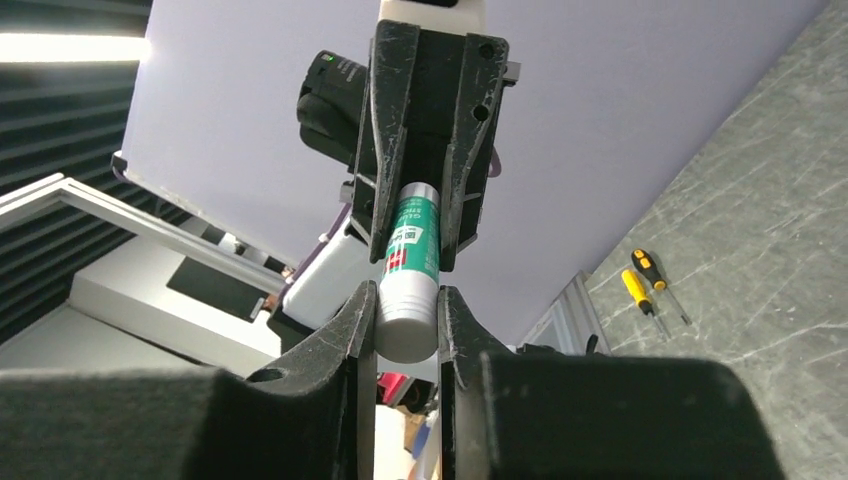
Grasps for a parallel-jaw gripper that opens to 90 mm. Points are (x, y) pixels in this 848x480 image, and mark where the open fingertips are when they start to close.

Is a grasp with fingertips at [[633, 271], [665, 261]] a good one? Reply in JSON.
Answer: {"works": true}

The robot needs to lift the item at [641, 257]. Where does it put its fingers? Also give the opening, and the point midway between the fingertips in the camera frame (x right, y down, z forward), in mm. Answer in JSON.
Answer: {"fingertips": [[641, 281], [662, 261]], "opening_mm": 43, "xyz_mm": [317, 48, 622]}

